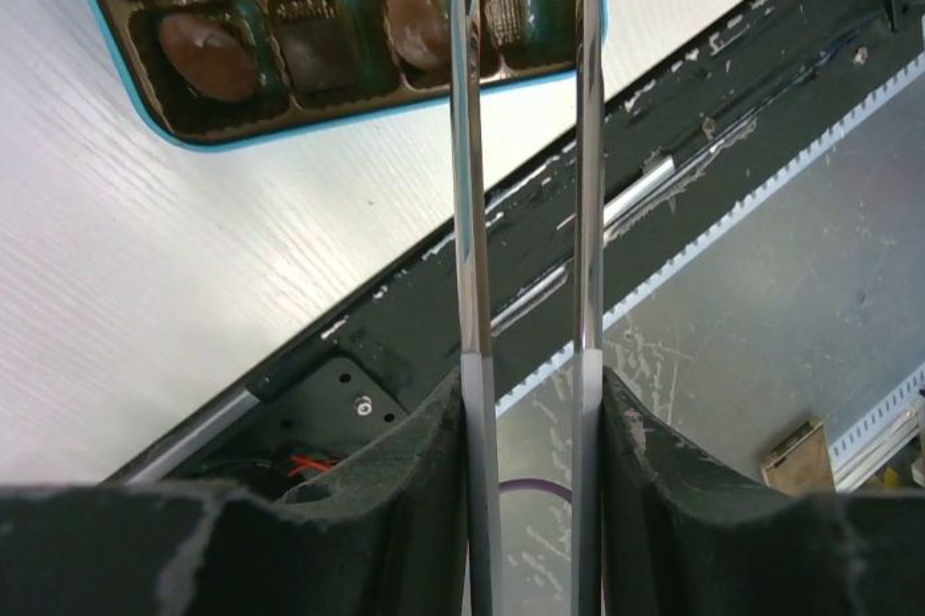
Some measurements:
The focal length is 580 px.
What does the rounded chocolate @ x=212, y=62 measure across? ~2.4 centimetres
